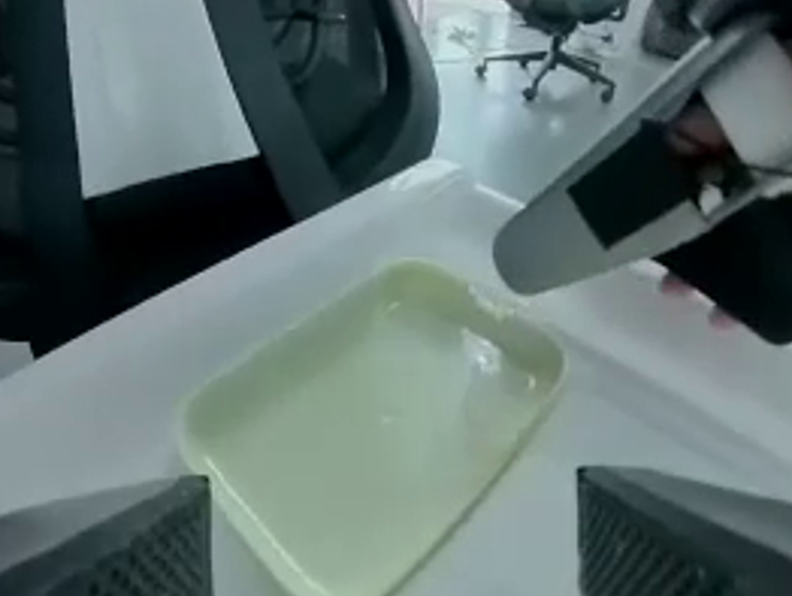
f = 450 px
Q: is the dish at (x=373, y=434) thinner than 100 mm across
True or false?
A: true
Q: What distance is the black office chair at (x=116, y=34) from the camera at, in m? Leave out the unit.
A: 0.197
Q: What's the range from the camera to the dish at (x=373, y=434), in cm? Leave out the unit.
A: 13.7
